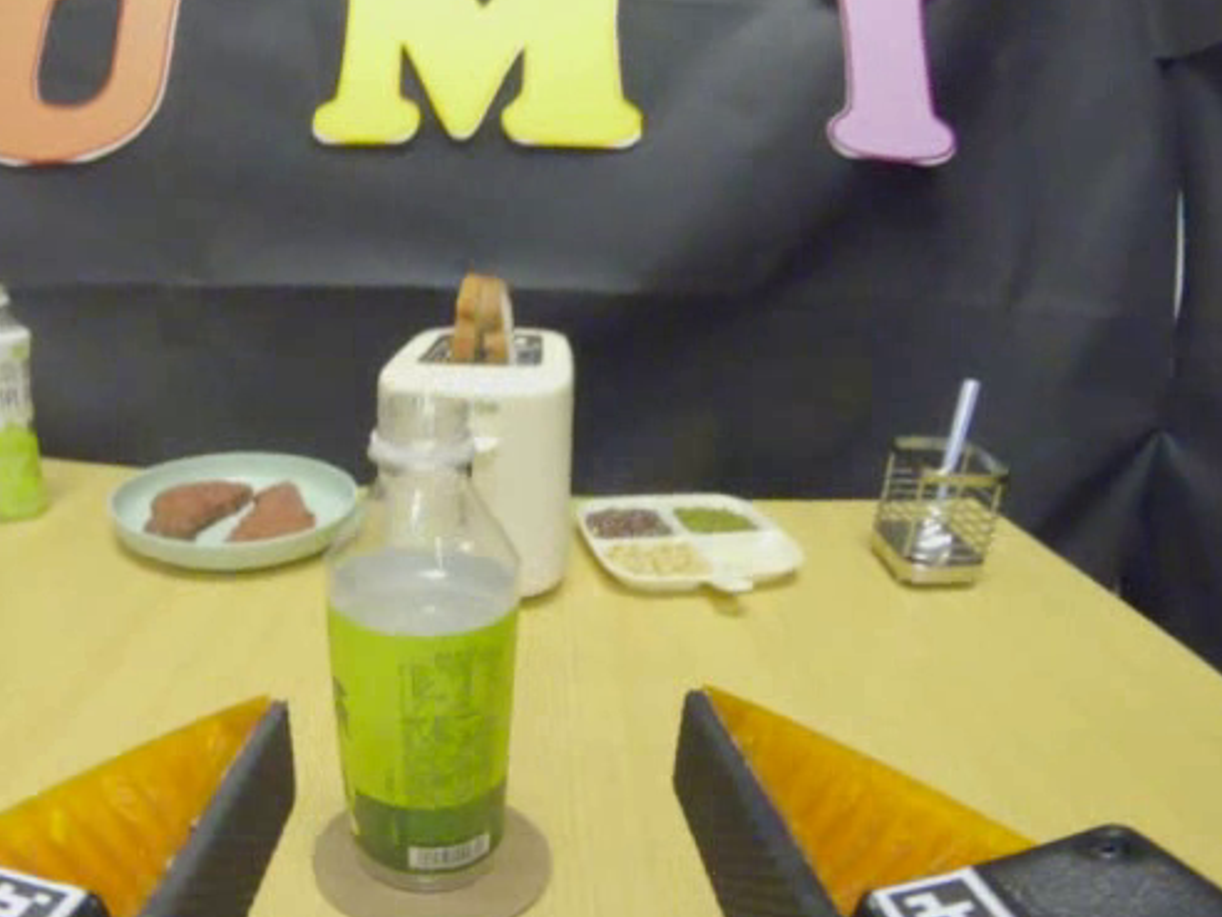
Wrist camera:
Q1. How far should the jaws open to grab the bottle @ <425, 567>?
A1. 5.5 cm

